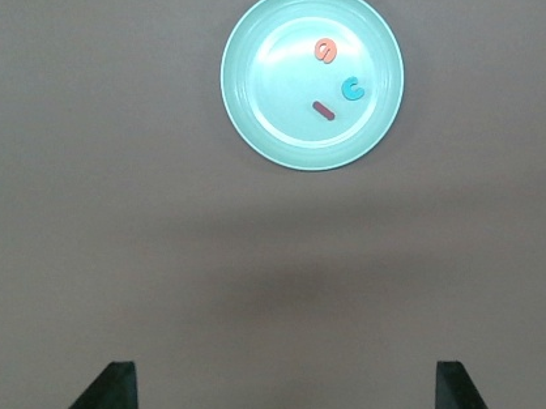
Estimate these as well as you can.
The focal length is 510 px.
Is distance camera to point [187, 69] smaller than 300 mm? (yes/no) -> No
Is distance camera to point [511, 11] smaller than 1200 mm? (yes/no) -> Yes
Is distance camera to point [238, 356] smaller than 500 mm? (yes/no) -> No
